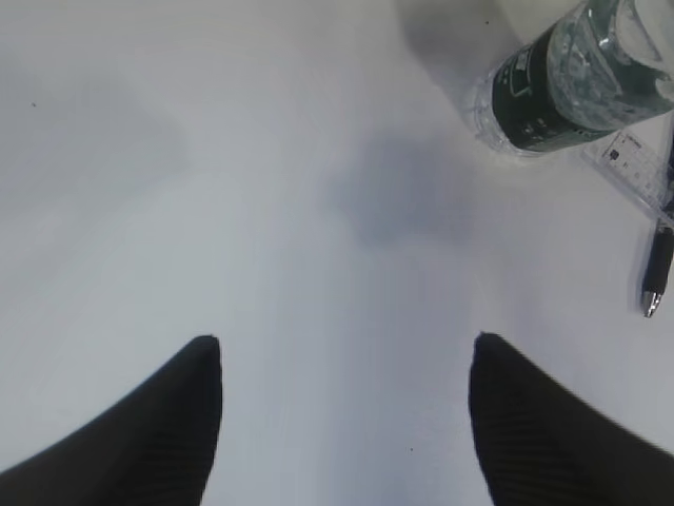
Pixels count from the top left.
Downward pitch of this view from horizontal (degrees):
80°
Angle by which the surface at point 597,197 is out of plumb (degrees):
90°
